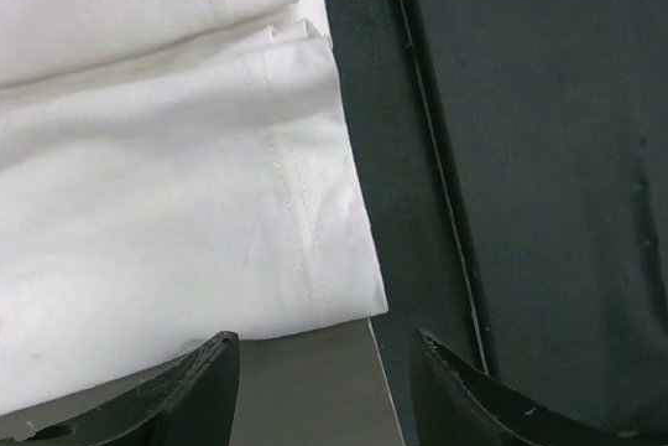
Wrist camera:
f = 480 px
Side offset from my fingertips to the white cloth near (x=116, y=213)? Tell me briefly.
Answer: For the white cloth near (x=116, y=213): 0.073m to the left.
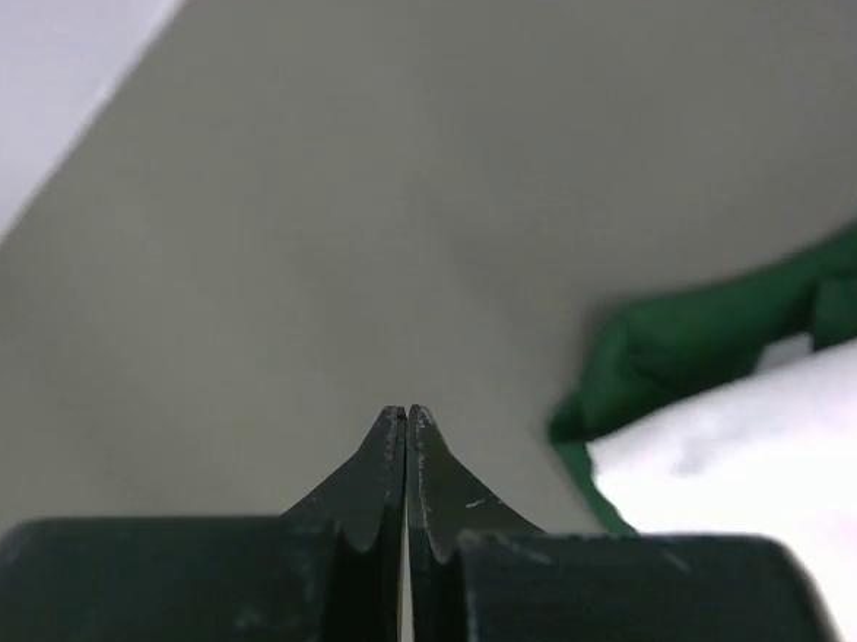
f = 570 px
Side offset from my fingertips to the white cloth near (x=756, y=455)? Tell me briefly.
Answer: For the white cloth near (x=756, y=455): 0.109m to the right.
